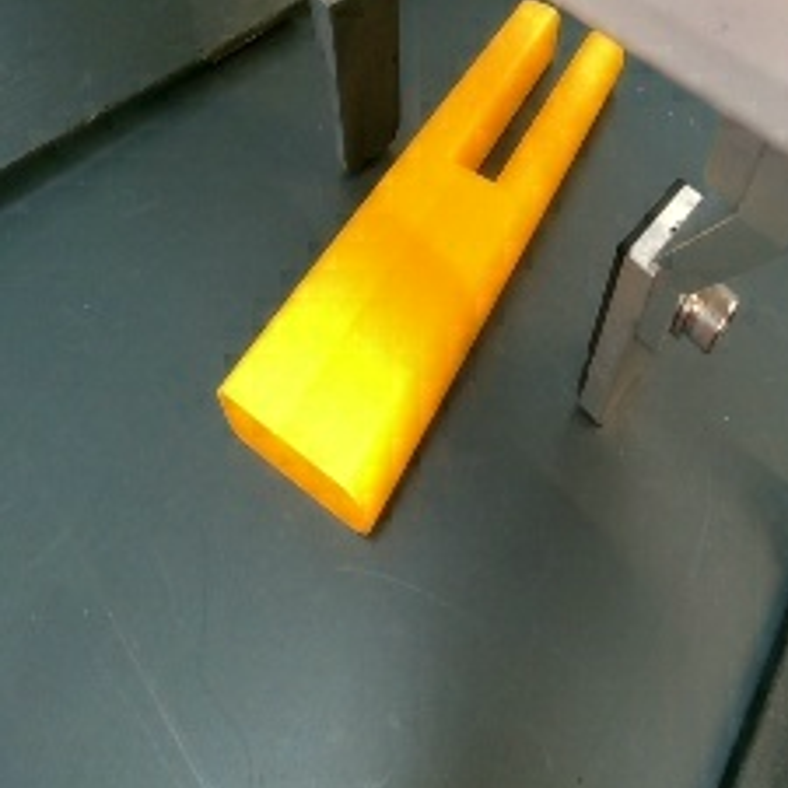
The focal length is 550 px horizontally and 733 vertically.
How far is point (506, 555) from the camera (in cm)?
11.4
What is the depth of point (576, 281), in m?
0.150
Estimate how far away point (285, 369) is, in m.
0.117
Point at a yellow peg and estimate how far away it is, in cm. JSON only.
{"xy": [341, 390], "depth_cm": 11.4}
